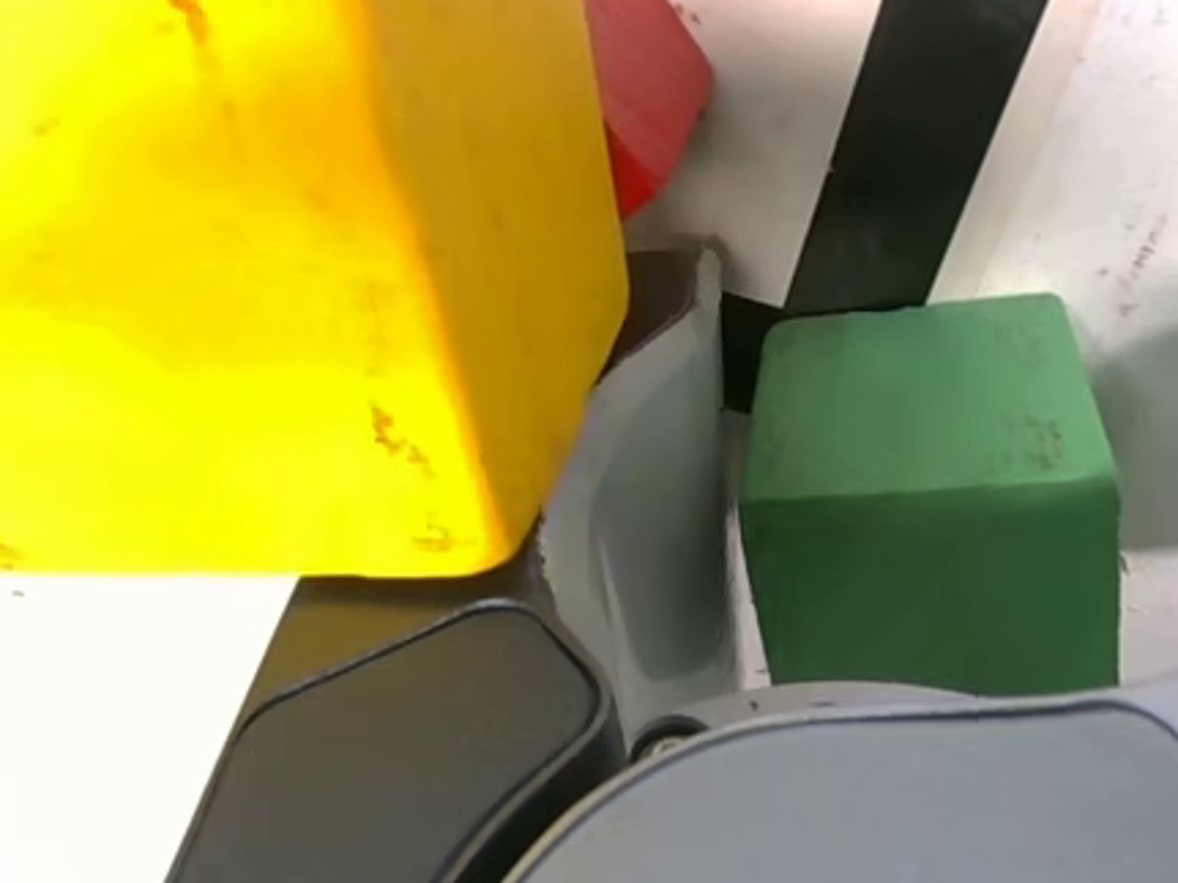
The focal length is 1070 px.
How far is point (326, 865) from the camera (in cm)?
5.9
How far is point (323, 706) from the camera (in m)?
0.069
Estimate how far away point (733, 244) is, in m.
0.143
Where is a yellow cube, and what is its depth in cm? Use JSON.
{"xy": [225, 214], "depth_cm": 5.7}
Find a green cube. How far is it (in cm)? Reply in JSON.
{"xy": [933, 493], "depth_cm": 11.0}
